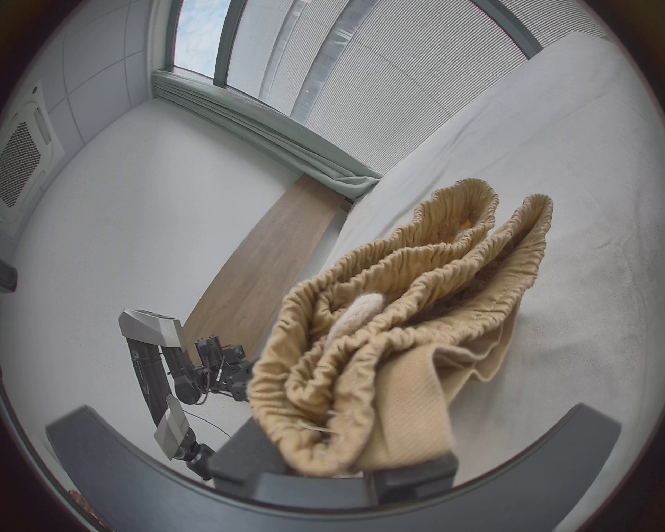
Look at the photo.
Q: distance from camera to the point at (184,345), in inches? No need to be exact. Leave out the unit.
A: 12
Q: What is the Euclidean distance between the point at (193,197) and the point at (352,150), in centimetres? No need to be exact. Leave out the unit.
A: 113
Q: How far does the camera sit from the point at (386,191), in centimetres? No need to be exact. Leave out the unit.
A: 86
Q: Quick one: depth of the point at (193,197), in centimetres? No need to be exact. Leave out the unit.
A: 94
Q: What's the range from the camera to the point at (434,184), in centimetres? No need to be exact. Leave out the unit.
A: 47
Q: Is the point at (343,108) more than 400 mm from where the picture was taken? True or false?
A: True.
